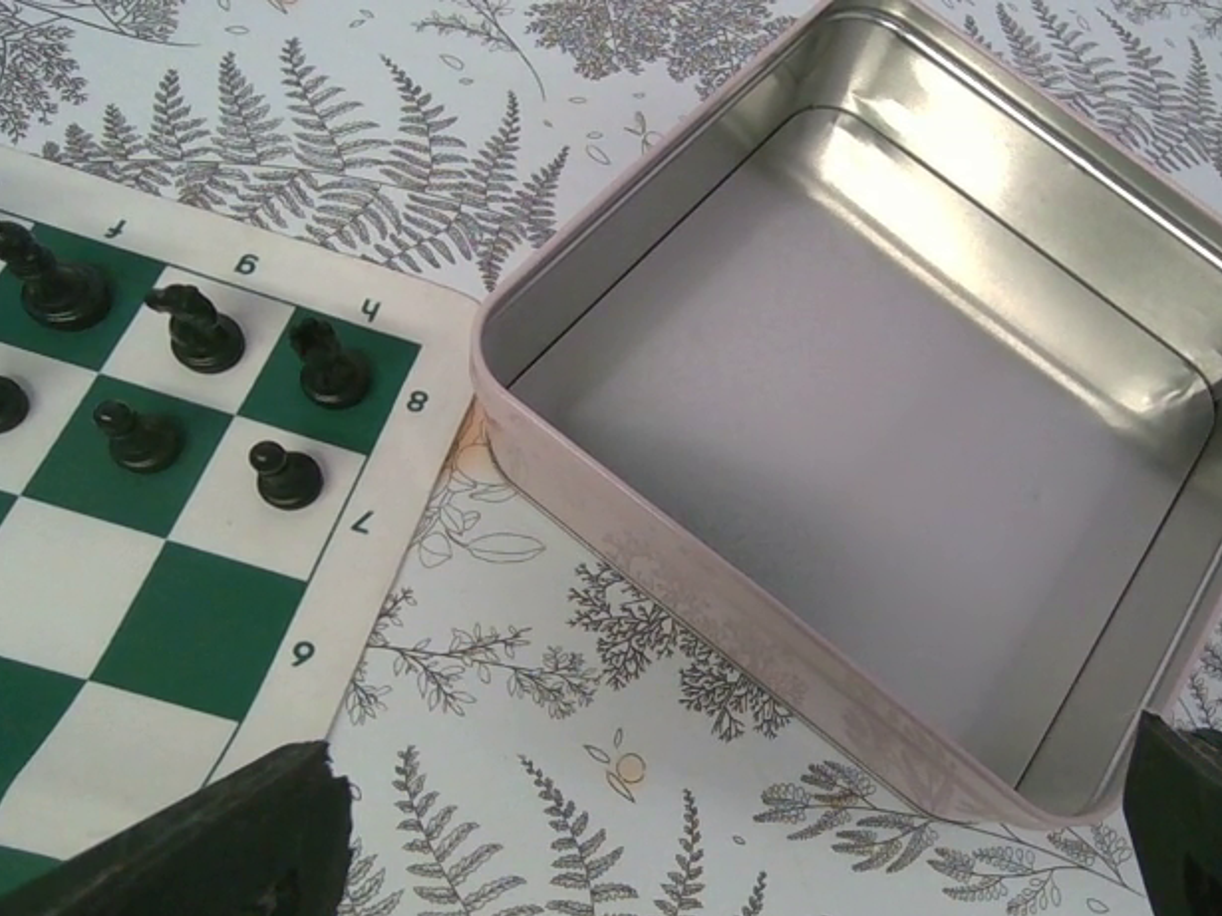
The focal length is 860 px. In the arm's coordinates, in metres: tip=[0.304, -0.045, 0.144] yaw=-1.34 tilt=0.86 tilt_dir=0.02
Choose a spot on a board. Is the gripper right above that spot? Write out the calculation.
Board: at (136, 614)
Spot straight below the gripper: (641, 815)
Error right in the image ≈ -0.127 m
Error up in the image ≈ 0.044 m
Image right, in the arm's axes = (cos(yaw), sin(yaw)) = (cos(-1.34), sin(-1.34)) = (0.229, -0.973)
Image up, in the arm's axes = (-sin(yaw), cos(yaw)) = (0.973, 0.229)
Move = error right * image right + error up * image up = -0.127 * (0.229, -0.973) + 0.044 * (0.973, 0.229) = (0.014, 0.134) m
Goal = tip + move = (0.304, -0.045) + (0.014, 0.134) = (0.318, 0.089) m
Length of the move = sqrt(0.014^2 + 0.134^2) = 0.135 m
Lined up (within 0.02 m)? 0.135 >= 0.02, so no
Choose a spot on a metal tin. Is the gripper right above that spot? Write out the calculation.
Metal tin: at (895, 368)
Spot straight below the gripper: (641, 815)
Error right in the image ≈ 0.075 m
Error up in the image ≈ 0.136 m
Image right, in the arm's axes = (cos(yaw), sin(yaw)) = (cos(-1.34), sin(-1.34)) = (0.229, -0.973)
Image up, in the arm's axes = (-sin(yaw), cos(yaw)) = (0.973, 0.229)
Move = error right * image right + error up * image up = 0.075 * (0.229, -0.973) + 0.136 * (0.973, 0.229) = (0.150, -0.042) m
Goal = tip + move = (0.304, -0.045) + (0.150, -0.042) = (0.454, -0.087) m
Length of the move = sqrt(0.150^2 + (-0.042)^2) = 0.156 m
Lined up (within 0.02 m)? 0.156 >= 0.02, so no
